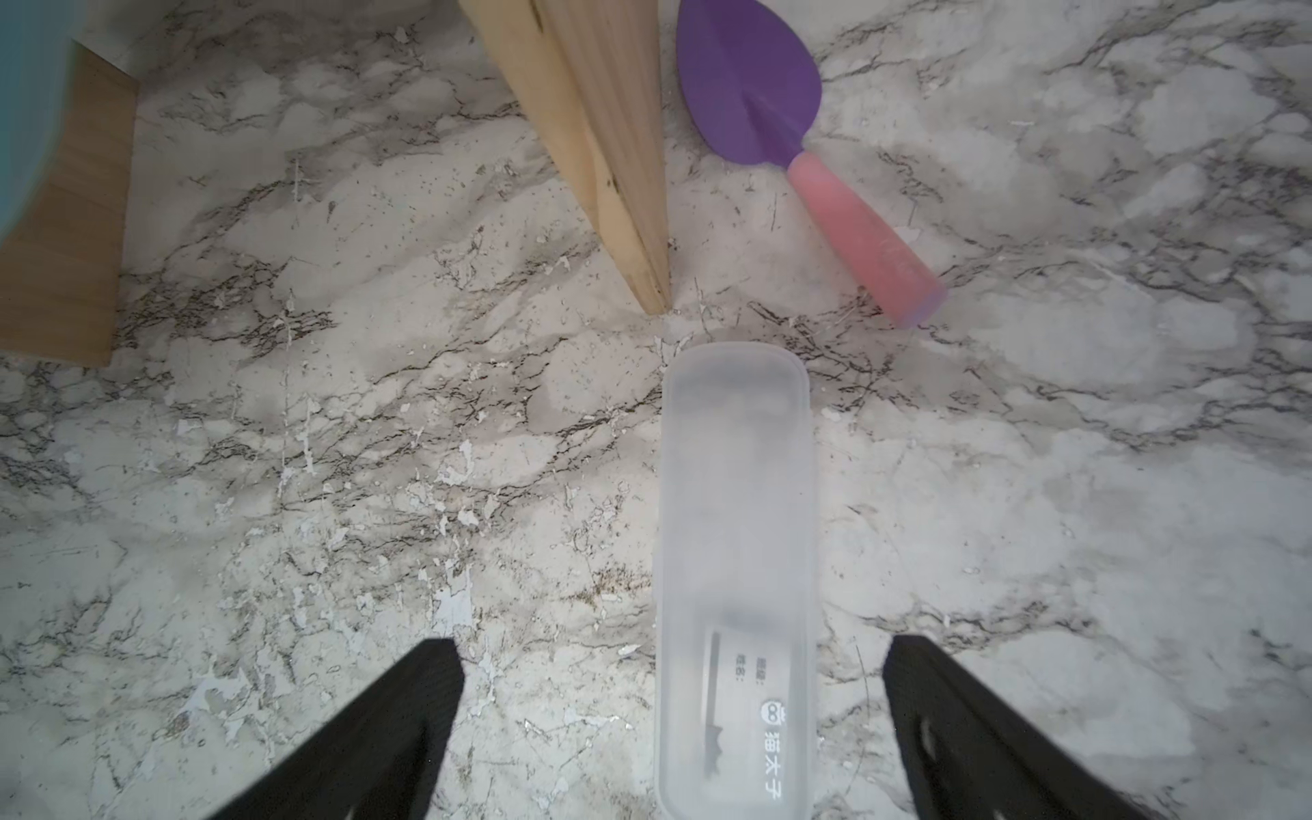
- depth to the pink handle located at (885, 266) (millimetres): 210
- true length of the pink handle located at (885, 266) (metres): 0.103
